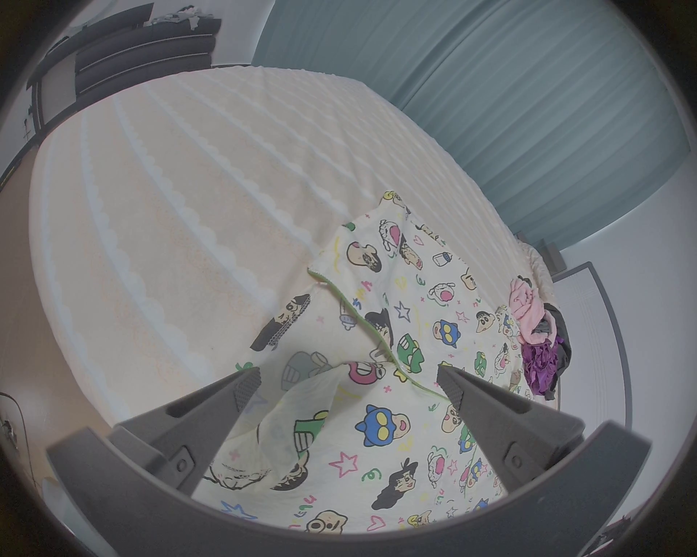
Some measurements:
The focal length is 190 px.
distance camera point [293, 347]
I need it in centimetres.

about 15.0 cm

distance camera point [408, 389]
I need it in centimetres.

about 18.0 cm

distance camera point [476, 339]
I need it in centimetres.

about 27.9 cm

